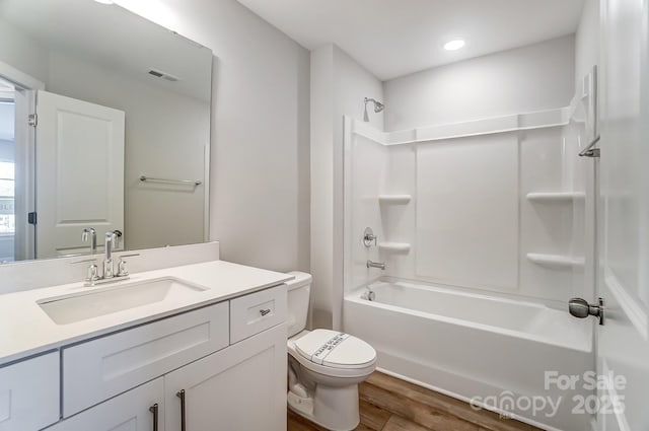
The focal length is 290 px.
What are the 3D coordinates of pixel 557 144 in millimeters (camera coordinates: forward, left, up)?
(2176, -1765, 538)

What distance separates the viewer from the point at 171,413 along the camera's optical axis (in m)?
0.91

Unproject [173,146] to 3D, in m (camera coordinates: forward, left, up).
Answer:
(1.53, 0.81, 0.37)

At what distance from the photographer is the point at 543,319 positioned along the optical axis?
81.8 inches

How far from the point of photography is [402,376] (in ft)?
6.85

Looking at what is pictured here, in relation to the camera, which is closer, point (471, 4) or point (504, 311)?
point (471, 4)

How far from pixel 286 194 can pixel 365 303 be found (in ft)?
3.48

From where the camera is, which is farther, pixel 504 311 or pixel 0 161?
pixel 504 311

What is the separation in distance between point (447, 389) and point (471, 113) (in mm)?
2223

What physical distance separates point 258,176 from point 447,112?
1.87 m

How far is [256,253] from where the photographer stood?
1.96 meters

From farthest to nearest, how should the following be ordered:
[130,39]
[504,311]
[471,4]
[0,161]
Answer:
1. [504,311]
2. [471,4]
3. [130,39]
4. [0,161]

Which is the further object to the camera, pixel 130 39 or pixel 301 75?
pixel 301 75

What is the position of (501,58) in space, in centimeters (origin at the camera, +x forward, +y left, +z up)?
(241, -149, 132)

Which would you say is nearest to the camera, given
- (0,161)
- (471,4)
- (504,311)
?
(0,161)

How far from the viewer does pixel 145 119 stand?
4.69 feet

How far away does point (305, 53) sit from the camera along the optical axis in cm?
235

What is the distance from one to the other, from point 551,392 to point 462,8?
240 cm

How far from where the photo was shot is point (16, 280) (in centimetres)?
106

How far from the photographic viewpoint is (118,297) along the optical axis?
1170 millimetres

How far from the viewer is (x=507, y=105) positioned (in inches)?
94.4

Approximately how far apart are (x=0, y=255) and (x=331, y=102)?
201 centimetres

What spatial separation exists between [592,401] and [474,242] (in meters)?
1.22
